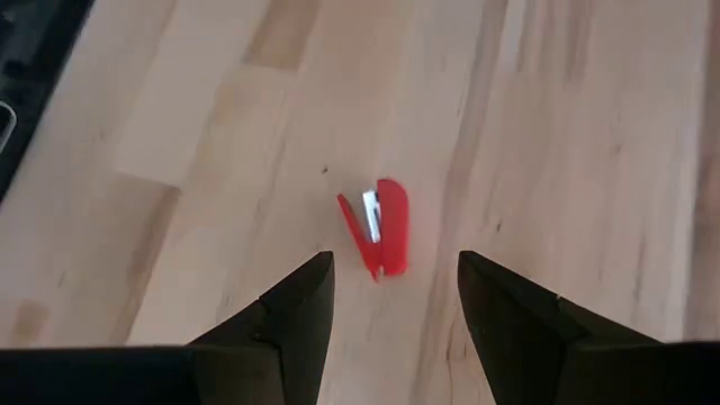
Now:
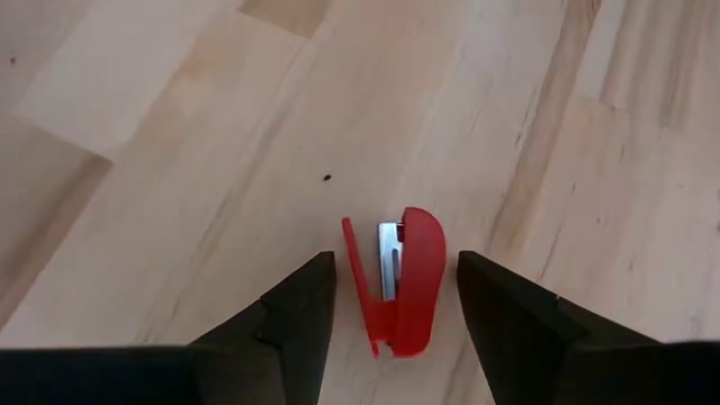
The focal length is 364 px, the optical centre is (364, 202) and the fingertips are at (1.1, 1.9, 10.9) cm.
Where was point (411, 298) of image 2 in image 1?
[390, 239]
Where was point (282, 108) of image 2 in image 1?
[285, 128]
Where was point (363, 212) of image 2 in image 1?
[352, 188]
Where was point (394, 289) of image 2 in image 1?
[378, 233]
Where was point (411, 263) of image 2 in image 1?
[387, 215]
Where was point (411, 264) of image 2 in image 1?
[386, 217]
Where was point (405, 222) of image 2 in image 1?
[379, 190]
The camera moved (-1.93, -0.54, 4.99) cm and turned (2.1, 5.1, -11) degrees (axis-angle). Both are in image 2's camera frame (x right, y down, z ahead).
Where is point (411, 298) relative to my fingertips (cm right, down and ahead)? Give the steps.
In image 1: (390, 239)
Lens distortion: small
Corrected for the turn = (390, 239) rotated by (-2.1, -5.1, 11) degrees = (349, 254)
Disparity in x = 349 − 411 = -62 px
Pixels from centre = 349 − 364 = -15 px
Depth = (focal length × move right − pixels from centre × move ahead) / disparity = (364 × (-1.93) − (-15) × 4.99) / (-62) = (-702.52 − (-74.85)) / (-62) = -627.67 / (-62) = 10.1 cm
Right of the camera = (x − centre x) × depth / focal length = (411 − 364) × 10.1 / 364 = 1.3 cm
Down from the camera = (y − centre y) × depth / focal length = (298 − 202) × 10.1 / 364 = 2.7 cm
Offset = (right, down, depth) − fingertips = (1.3, 2.7, 10.1) − (1.1, 1.9, 10.9) = (0.2, 0.8, -0.8) cm
Between the fingers? yes
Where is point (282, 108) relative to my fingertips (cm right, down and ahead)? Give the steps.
In image 1: (285, 128)
Lens distortion: small
Corrected for the turn = (285, 128) rotated by (-2.1, -5.1, 11) degrees = (266, 123)
Disparity in x = 266 − 282 = -16 px
Pixels from centre = 266 − 364 = -98 px
Depth = (focal length × move right − pixels from centre × move ahead) / disparity = (364 × (-1.93) − (-98) × 4.99) / (-16) = (-702.52 − (-489.02)) / (-16) = -213.5 / (-16) = 13.3 cm
Right of the camera = (x − centre x) × depth / focal length = (282 − 364) × 13.3 / 364 = -3.0 cm
Down from the camera = (y − centre y) × depth / focal length = (108 − 202) × 13.3 / 364 = -3.4 cm
Offset = (right, down, depth) − fingertips = (-3.0, -3.4, 13.3) − (1.1, 1.9, 10.9) = (-4.1, -5.3, 2.4) cm
Between the fingers? no
